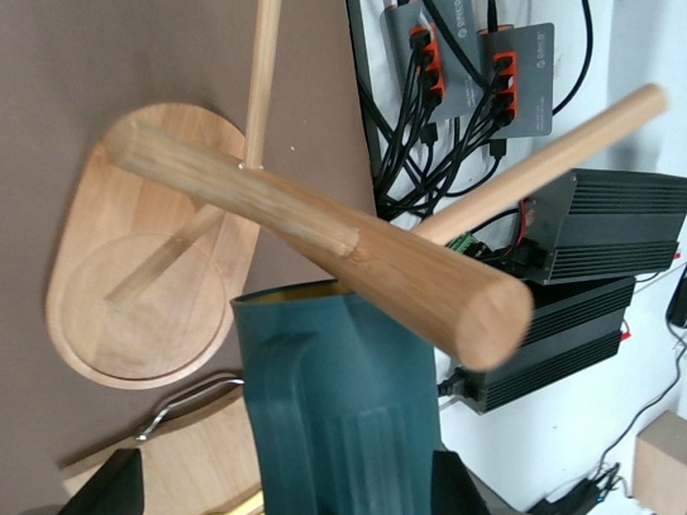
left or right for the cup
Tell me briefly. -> In this image, the cup sits on the gripper's right.
